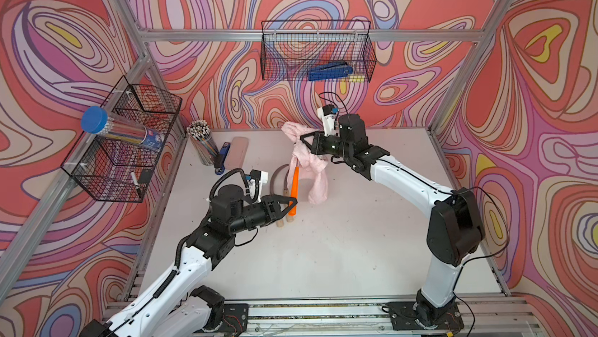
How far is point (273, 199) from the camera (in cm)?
67.1
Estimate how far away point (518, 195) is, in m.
0.790
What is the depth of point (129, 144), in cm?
69.9
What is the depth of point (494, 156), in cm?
88.1
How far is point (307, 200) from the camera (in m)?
0.887
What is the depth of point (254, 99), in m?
1.145
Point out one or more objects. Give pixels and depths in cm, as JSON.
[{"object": "cup of pencils", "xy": [199, 132], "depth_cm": 96.6}, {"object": "clear tube blue cap", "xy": [95, 119], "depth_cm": 63.5}, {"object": "aluminium rail", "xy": [337, 328], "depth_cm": 74.2}, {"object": "yellow item in basket", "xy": [353, 78], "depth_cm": 85.7}, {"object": "blue stapler", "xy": [225, 146], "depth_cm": 111.6}, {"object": "blue tool in basket", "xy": [336, 70], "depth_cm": 92.7}]
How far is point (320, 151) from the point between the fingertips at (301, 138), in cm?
10.6
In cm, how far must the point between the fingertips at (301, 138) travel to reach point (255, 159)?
33.9
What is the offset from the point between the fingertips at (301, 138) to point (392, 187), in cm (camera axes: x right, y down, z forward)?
20.5, 12.5, -24.8
